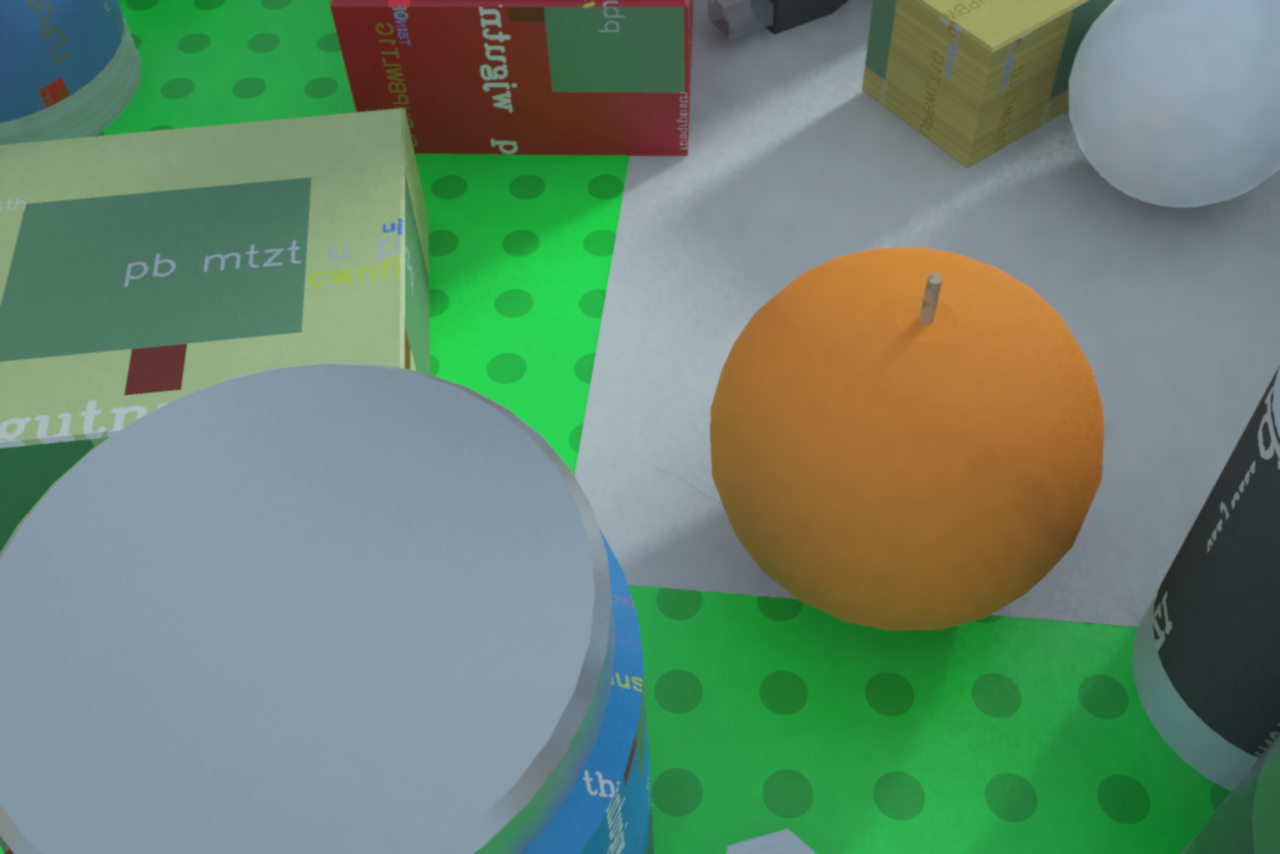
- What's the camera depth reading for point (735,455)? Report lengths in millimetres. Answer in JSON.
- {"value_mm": 243}
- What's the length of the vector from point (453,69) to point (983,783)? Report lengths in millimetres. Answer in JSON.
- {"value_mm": 211}
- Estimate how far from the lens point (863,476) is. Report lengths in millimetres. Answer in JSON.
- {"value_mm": 225}
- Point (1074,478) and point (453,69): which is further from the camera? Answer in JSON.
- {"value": "point (453,69)"}
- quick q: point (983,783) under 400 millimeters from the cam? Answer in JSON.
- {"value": true}
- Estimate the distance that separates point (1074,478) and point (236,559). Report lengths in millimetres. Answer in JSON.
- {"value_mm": 140}
